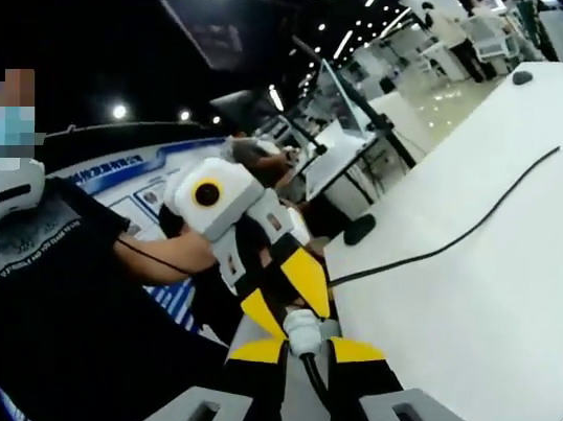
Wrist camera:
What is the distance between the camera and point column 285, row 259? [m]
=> 0.151 m
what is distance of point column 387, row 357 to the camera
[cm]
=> 23.4 cm
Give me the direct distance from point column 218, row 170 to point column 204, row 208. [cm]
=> 3.5 cm
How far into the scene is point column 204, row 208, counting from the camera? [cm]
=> 18.8 cm
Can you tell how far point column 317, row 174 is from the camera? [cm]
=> 74.6 cm
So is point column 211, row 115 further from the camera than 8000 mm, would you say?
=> nope
